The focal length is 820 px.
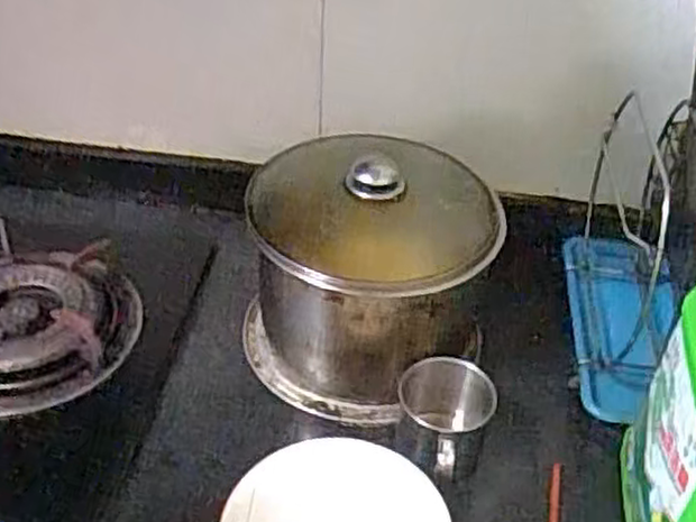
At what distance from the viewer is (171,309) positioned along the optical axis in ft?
2.940

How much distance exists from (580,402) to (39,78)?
70.3cm

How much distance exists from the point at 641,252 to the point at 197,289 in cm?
49.7

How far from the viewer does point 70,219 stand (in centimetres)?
96.8

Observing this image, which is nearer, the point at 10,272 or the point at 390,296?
the point at 390,296

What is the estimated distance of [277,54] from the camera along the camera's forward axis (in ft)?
2.933

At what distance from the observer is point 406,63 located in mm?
989

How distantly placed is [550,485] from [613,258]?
277mm

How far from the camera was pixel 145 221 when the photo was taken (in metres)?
0.971

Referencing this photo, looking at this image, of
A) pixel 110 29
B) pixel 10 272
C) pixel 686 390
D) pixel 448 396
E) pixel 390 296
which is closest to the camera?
pixel 686 390

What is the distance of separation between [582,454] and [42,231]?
63.8 centimetres

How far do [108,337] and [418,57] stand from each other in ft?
1.569

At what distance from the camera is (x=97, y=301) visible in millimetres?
835

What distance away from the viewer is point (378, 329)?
0.705m

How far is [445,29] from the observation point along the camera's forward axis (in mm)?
907

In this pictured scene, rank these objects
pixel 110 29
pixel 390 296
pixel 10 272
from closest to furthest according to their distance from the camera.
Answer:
pixel 390 296 < pixel 10 272 < pixel 110 29

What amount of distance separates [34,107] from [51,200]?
110mm

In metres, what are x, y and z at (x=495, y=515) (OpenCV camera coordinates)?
(0.144, 0.248, 0.784)

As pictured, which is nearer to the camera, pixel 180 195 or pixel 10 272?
pixel 10 272

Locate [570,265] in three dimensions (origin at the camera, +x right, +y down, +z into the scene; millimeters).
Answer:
(249, 5, 901)

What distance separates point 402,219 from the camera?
2.515 ft

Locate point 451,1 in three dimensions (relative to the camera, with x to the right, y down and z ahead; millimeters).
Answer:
(110, -273, 863)
